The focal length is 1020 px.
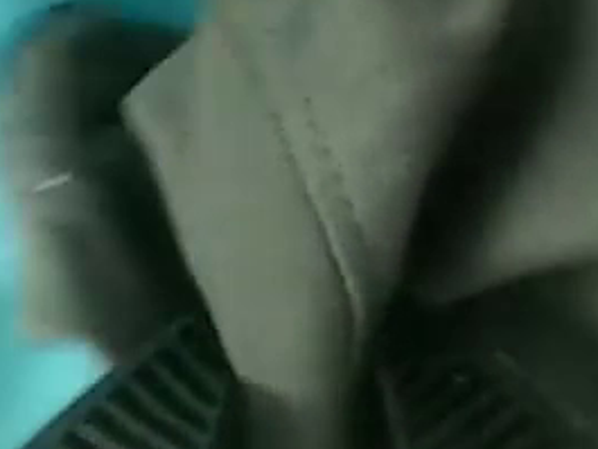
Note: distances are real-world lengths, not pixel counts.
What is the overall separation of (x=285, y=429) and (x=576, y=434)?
0.033 metres

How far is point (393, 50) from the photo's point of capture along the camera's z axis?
0.107m

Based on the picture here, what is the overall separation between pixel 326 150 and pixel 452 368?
27 millimetres

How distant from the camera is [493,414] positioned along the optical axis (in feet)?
0.338

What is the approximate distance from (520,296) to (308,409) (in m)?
0.031

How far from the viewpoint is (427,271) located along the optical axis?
12.2 cm

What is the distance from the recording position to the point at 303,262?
112mm

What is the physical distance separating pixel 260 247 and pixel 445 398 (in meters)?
0.026

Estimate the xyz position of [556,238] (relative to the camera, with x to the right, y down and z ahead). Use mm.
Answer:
(31, 2, 120)

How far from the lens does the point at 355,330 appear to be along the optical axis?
11.3 centimetres

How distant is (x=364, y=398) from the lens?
0.379ft

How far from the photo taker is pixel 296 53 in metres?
0.112

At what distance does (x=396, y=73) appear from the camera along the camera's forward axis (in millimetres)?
108

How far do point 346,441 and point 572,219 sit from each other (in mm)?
37

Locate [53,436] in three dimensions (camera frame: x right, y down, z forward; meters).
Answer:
(-0.023, 0.020, 0.100)

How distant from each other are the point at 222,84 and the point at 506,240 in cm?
3.8

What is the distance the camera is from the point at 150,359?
112 millimetres

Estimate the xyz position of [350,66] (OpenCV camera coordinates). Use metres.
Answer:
(0.006, -0.017, 0.109)
